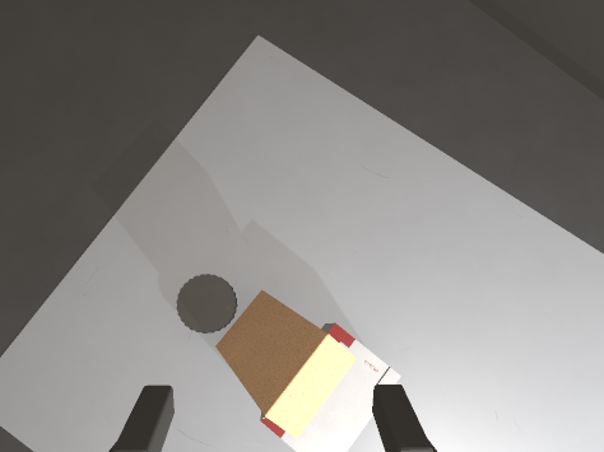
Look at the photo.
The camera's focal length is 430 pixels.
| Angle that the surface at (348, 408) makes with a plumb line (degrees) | 90 |
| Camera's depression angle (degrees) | 76 |
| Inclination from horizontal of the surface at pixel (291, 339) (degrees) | 61 |
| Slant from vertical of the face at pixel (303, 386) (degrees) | 61 |
